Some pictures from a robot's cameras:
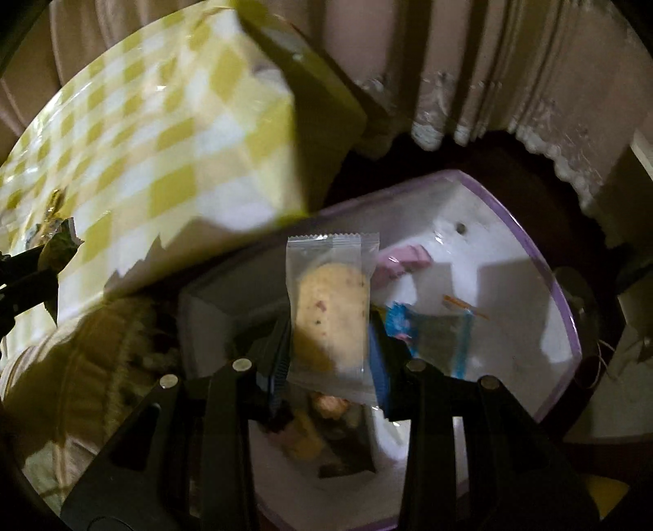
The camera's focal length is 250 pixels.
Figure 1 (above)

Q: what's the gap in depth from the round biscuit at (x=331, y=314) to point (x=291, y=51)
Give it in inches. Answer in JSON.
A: {"value_in": 5.1}
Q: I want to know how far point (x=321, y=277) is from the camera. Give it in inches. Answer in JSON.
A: {"value_in": 4.6}
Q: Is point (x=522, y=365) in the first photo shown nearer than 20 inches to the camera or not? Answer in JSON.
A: {"value": true}
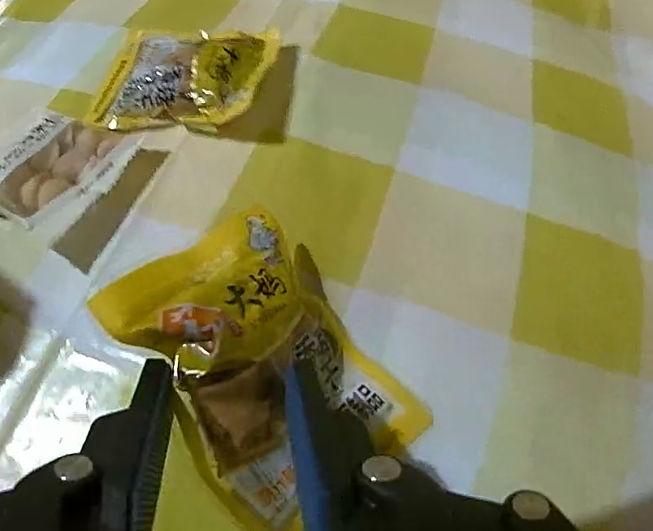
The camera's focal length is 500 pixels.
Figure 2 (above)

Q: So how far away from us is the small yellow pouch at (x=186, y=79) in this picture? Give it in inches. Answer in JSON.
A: {"value_in": 7.9}
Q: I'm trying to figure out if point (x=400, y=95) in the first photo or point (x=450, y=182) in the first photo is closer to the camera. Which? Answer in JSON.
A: {"value": "point (x=450, y=182) in the first photo"}
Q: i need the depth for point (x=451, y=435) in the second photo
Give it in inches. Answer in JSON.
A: {"value_in": 5.7}
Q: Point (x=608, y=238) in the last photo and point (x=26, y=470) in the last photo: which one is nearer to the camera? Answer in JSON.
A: {"value": "point (x=26, y=470) in the last photo"}
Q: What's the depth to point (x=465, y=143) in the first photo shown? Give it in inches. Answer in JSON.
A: {"value_in": 37.2}
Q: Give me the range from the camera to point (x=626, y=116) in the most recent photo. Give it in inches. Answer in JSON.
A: {"value_in": 8.8}
